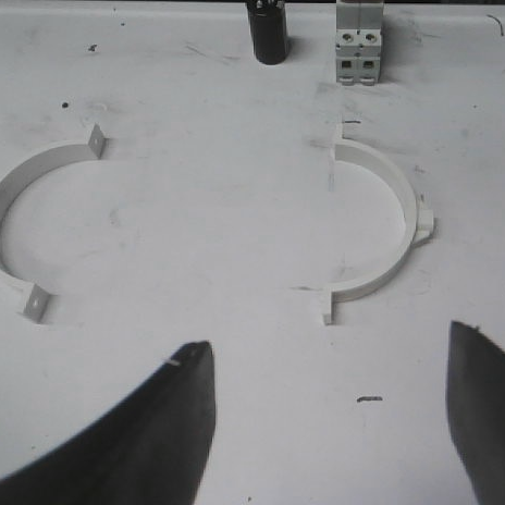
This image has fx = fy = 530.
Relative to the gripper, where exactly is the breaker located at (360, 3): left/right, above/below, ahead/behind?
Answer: right 0.8 in; up 3.5 in; forward 13.0 in
